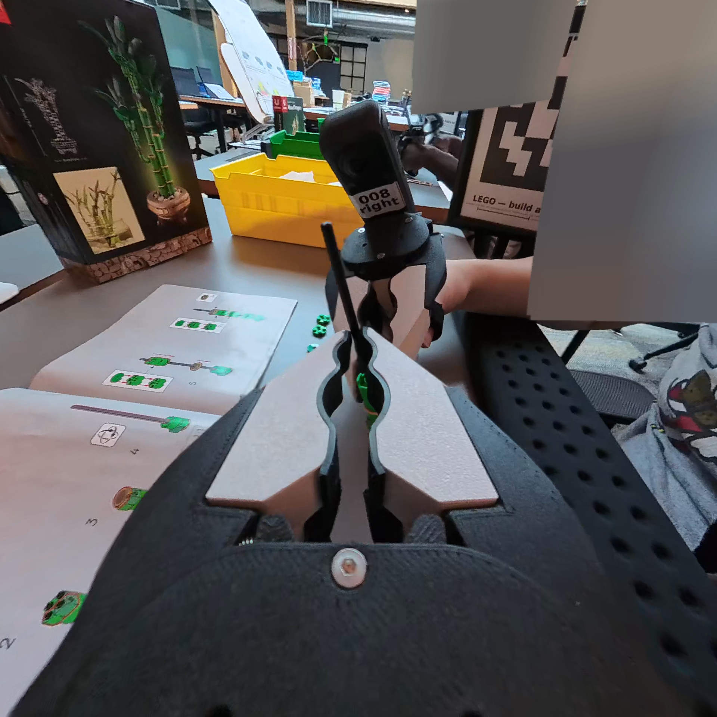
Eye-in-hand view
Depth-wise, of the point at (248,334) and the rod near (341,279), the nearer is the rod near (341,279).
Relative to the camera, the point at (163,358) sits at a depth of 11.2 in.
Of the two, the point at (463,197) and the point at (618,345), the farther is the point at (618,345).
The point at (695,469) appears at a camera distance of 9.0 in.
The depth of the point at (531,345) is 12.8 in.
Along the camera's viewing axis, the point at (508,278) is 12.4 in out.
